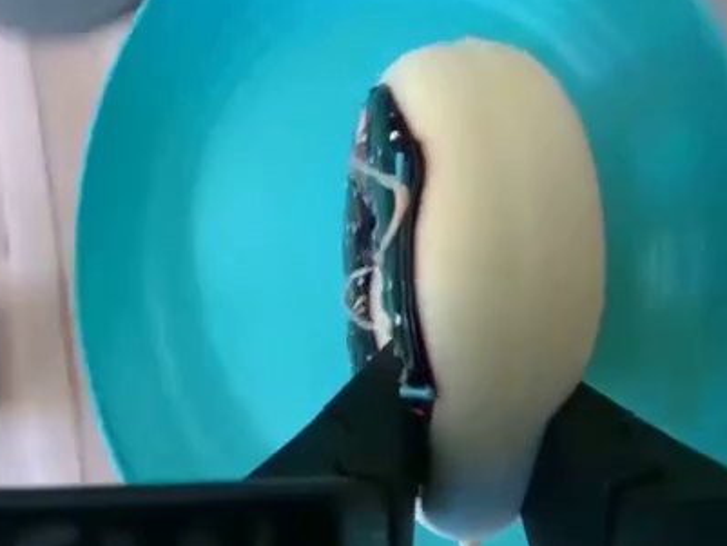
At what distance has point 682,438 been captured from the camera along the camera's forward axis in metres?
0.119

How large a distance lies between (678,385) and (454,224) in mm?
79

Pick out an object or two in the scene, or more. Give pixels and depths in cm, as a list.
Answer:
- chocolate donut [483,276]: 7.3 cm

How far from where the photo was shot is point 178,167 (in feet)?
0.654

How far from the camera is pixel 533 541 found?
8.1 cm

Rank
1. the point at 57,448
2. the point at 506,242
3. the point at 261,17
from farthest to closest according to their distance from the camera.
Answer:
1. the point at 57,448
2. the point at 261,17
3. the point at 506,242

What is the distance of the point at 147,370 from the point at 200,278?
0.111ft

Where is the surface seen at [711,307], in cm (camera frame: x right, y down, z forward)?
(7.3, 0.7, 11.7)

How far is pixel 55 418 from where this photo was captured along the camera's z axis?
0.269 meters

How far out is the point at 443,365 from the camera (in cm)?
7.5

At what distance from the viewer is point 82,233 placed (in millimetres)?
192

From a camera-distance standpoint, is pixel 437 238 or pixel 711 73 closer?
pixel 437 238

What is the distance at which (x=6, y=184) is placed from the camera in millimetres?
289

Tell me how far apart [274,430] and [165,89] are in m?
0.111

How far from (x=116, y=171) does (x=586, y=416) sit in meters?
0.167

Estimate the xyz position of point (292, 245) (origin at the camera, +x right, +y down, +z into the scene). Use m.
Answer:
(-0.022, -0.009, 0.186)

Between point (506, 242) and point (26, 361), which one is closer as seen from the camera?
point (506, 242)

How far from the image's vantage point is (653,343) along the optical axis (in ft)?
0.409
